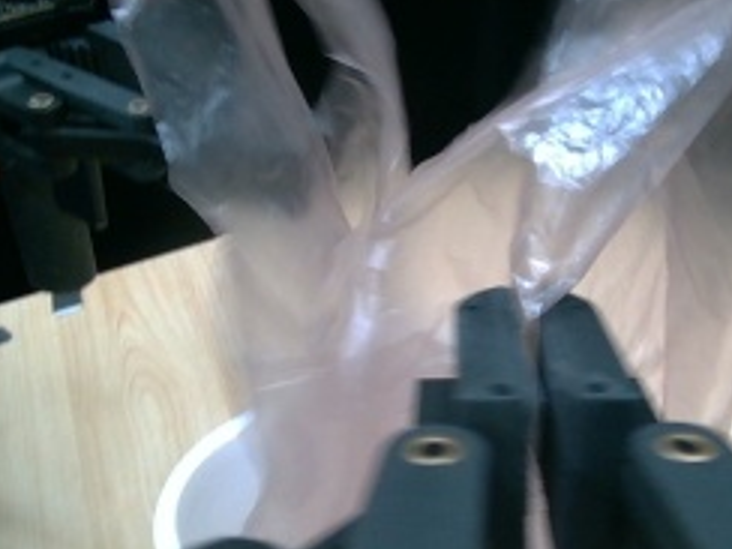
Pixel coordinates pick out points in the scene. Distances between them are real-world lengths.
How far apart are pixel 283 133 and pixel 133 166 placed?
4.5 cm

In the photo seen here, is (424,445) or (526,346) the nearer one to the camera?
(424,445)

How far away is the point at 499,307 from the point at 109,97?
136mm

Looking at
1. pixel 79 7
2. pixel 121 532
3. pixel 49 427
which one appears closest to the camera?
pixel 79 7

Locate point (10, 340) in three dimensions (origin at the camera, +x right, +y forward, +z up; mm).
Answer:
(-267, 540, -51)

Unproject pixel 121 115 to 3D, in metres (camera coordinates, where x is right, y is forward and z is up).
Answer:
(-0.062, 0.181, 0.041)

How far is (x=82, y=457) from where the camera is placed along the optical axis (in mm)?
432

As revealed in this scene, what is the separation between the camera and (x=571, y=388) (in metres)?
0.076

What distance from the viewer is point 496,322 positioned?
0.092 m

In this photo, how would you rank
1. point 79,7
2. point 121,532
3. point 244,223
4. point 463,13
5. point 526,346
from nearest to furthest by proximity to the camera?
point 526,346 < point 244,223 < point 79,7 < point 121,532 < point 463,13

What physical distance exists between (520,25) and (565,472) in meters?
1.416

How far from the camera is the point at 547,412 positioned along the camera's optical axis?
0.079m

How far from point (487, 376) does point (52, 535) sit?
38.5 centimetres

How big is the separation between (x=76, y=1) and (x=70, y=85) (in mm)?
52

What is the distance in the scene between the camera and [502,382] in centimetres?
7.7

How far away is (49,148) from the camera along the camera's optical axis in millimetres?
177

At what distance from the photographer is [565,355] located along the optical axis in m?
0.083

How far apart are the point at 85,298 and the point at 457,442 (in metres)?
0.560

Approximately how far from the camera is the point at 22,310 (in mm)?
572

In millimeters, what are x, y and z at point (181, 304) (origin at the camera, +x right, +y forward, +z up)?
(-145, 551, -25)

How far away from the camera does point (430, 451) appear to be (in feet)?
0.222

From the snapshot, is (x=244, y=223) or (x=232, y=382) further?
(x=232, y=382)

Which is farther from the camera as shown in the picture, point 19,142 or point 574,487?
point 19,142
